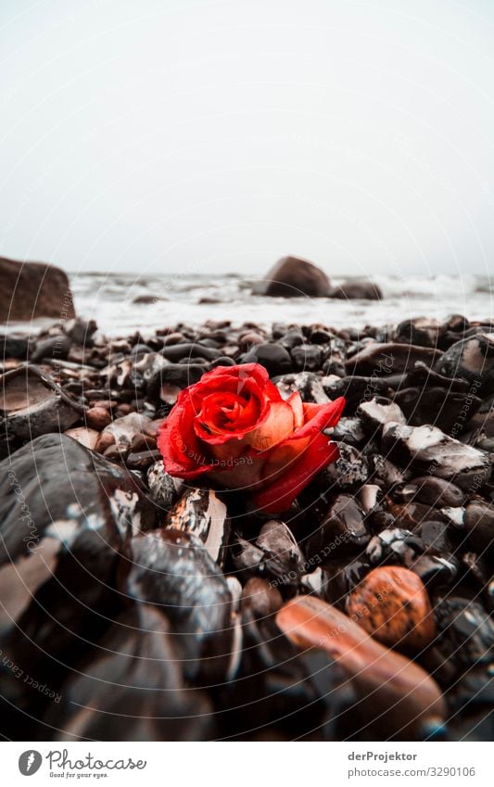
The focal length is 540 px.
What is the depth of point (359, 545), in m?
0.230
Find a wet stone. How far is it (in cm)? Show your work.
Position in the image: (183, 596)
Edges: (148, 533), (224, 674)
Size in the image = √((224 - 148)² + (674 - 533)²) = 160 px
Real size ≈ 5.8 cm
Depth = focal length · real size / size in the image = 540 · 5.8 / 160 = 19.6 cm
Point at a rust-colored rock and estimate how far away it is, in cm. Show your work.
Position in the image: (367, 668)
Edges: (289, 602), (439, 722)
Size in the image = √((439 - 289)² + (722 - 602)²) = 192 px
Real size ≈ 6.8 cm
Depth = focal length · real size / size in the image = 540 · 6.8 / 192 = 19.1 cm
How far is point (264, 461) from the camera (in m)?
0.225
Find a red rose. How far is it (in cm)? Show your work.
Position in the image: (248, 436)
Edges: (165, 421), (337, 452)
Size in the image = √((337 - 165)² + (452 - 421)²) = 175 px
Real size ≈ 7.3 cm
Depth = focal length · real size / size in the image = 540 · 7.3 / 175 = 22.5 cm
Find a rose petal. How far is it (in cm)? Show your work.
Position in the image: (297, 476)
Edges: (262, 510), (334, 443)
Size in the image = √((334 - 262)² + (510 - 443)²) = 98 px
Real size ≈ 4.2 cm
Depth = focal length · real size / size in the image = 540 · 4.2 / 98 = 23.1 cm
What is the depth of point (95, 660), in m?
0.192
